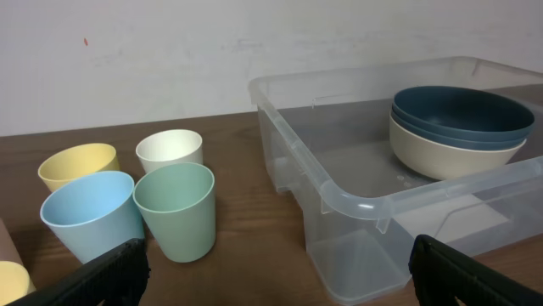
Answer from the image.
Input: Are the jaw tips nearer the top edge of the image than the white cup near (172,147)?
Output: No.
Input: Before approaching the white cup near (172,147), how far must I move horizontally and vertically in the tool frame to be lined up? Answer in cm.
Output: Left by 13.3 cm, down by 8.1 cm.
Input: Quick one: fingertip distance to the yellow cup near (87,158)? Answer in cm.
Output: Approx. 33.2 cm.
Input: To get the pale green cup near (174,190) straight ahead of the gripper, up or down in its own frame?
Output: Down.
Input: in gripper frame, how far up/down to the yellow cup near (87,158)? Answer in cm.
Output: Down by 8.1 cm.
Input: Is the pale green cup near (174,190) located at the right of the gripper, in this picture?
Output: No.
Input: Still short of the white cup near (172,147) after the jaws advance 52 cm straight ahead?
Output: No.
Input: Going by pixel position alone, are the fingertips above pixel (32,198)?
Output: No.
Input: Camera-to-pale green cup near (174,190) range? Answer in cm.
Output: Approx. 30.8 cm.
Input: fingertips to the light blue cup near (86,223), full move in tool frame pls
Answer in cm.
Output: Left by 15.6 cm, down by 8.1 cm, forward by 10.8 cm.
